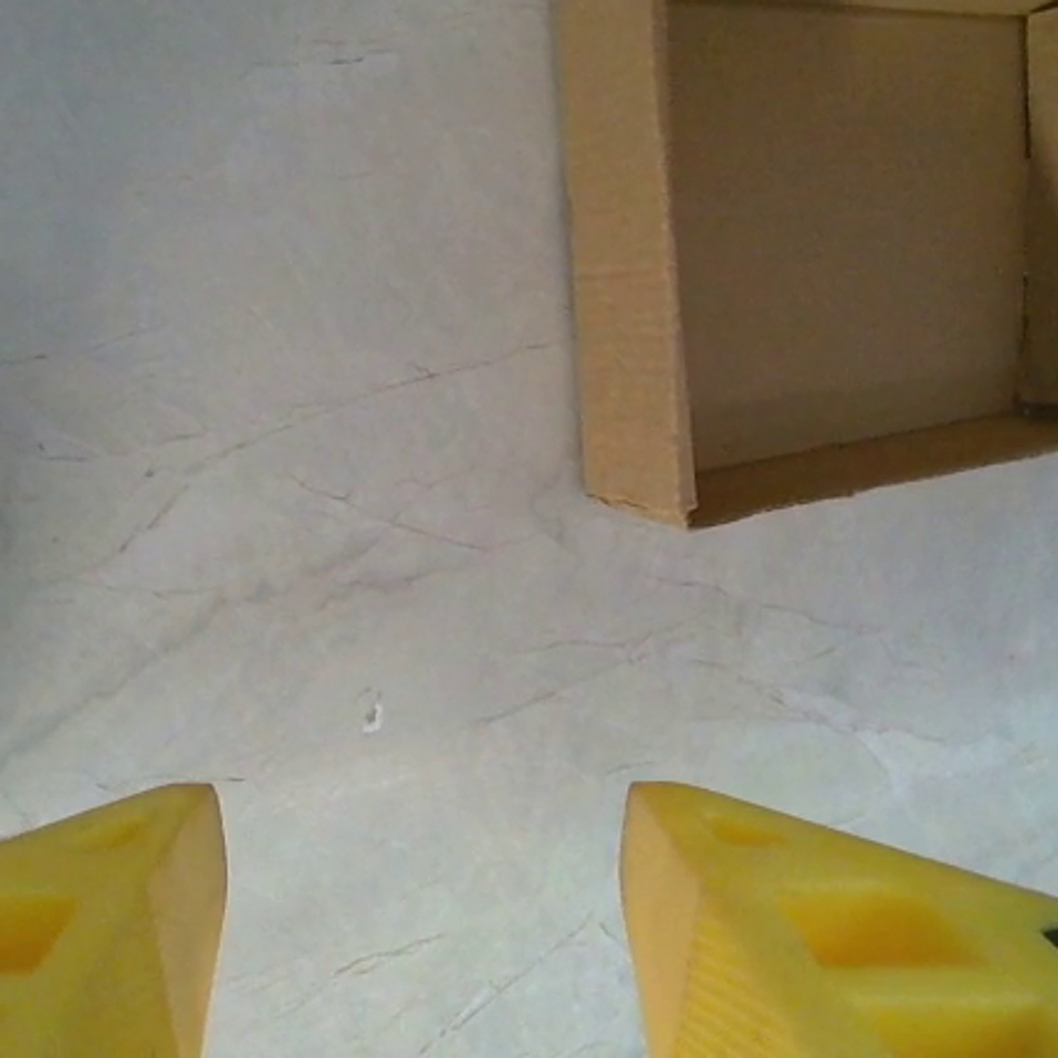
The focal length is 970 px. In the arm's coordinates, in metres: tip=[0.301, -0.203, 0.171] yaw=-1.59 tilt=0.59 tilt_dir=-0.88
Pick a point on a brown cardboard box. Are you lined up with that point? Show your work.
Brown cardboard box: pixel (866, 95)
Going straight down, the gripper lands at: (128, 571)
Offset right in the picture: about 0.228 m
Offset up in the picture: about 0.133 m
Picture right, in the arm's axes = (cos(yaw), sin(yaw)) = (cos(-1.59), sin(-1.59)) = (-0.019, -1.000)
Picture up, in the arm's axes = (-sin(yaw), cos(yaw)) = (1.000, -0.019)
Move = offset right * picture right + offset up * picture up = 0.228 * (-0.019, -1.000) + 0.133 * (1.000, -0.019) = (0.129, -0.231) m
Target = tip + move = (0.301, -0.203) + (0.129, -0.231) = (0.430, -0.434) m
Length of the move = sqrt(0.129^2 + (-0.231)^2) = 0.265 m
Lined up (within 0.02 m)? 0.265 >= 0.02, so no
